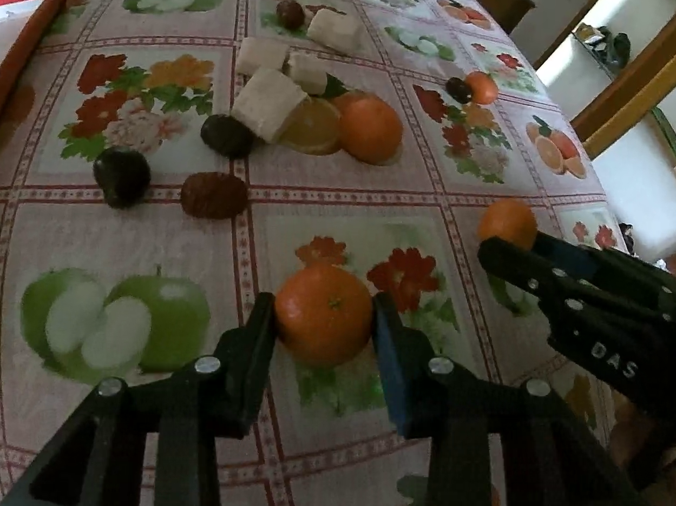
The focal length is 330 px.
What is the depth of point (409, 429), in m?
0.07
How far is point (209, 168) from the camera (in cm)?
15.4
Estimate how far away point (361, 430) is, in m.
0.12
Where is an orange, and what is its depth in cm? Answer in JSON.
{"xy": [322, 305], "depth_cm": 10.1}
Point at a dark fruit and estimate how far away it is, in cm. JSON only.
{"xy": [121, 171], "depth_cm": 11.9}
